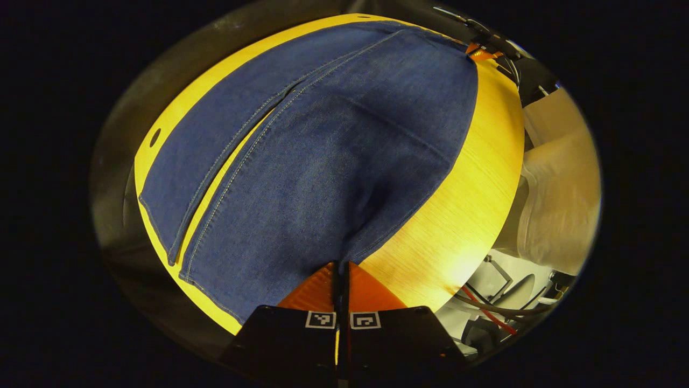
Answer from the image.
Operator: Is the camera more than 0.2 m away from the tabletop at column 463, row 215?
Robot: no
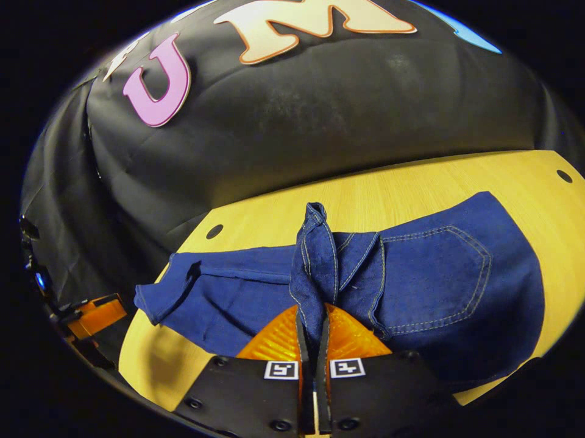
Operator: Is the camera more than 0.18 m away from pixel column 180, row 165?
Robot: yes
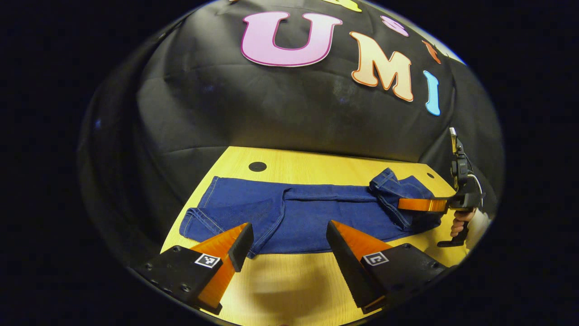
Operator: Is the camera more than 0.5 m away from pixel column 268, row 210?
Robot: no
